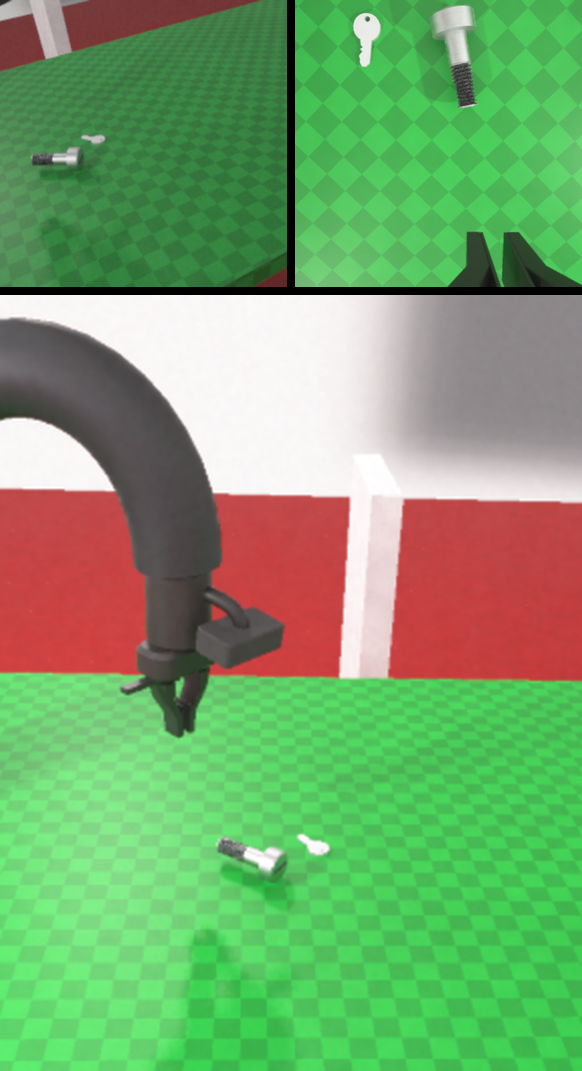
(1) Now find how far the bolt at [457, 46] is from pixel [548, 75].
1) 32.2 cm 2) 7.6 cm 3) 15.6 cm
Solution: 2
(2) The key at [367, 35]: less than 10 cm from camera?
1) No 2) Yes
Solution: 1
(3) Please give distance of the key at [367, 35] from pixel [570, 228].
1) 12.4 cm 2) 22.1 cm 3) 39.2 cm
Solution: 2
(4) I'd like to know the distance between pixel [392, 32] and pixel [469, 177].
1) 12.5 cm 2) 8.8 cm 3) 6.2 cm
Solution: 1
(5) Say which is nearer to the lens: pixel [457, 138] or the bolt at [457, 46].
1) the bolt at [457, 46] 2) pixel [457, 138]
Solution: 1
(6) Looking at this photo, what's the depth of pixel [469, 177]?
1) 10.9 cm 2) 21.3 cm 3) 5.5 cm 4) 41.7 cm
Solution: 2
